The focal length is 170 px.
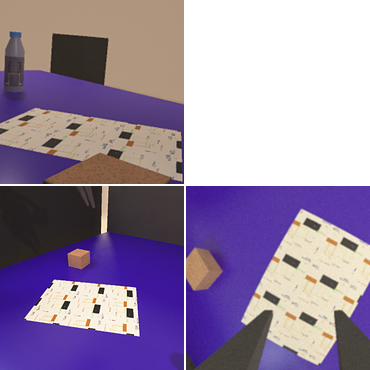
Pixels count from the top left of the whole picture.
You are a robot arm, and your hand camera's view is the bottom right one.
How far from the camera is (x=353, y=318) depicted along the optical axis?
336 millimetres

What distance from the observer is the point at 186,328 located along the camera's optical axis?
453 mm

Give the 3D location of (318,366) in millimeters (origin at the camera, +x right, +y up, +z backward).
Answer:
(85, -209, -357)

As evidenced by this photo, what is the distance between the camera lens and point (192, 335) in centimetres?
44.8

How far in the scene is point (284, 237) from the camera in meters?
0.371

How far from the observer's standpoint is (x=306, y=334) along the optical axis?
1.188 ft

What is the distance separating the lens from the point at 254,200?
1.278 feet

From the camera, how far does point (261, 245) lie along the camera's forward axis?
385mm

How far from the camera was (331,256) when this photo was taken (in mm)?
345

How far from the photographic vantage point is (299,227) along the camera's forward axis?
0.362 meters
